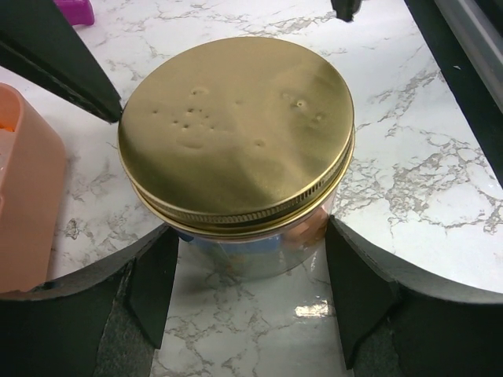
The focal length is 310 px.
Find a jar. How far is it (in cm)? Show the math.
Pixel: (236, 133)
Edges: (123, 113), (337, 184)
Span in the image = sqrt((337 - 123)^2 + (184 - 113)^2) = 225 px
True span ≈ 7.7 cm
Distance = focal length * true span / span in the image = 310 * 7.7 / 225 = 10.6 cm
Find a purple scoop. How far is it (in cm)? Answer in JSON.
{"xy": [72, 13], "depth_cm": 25.8}
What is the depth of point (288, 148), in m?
0.093
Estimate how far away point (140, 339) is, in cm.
9.8
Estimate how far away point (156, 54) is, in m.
0.241
